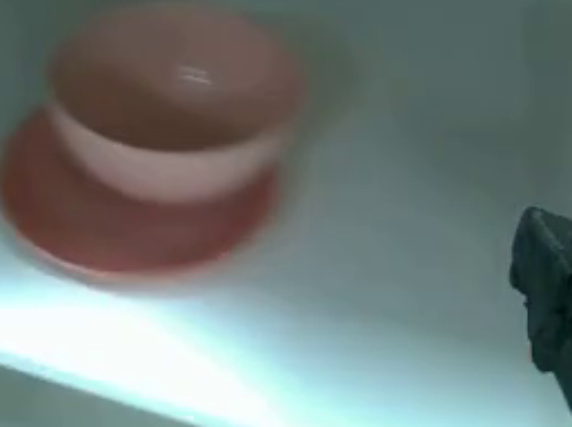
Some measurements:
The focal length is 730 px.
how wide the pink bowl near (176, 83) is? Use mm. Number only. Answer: 135
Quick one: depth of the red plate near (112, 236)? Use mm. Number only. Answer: 383
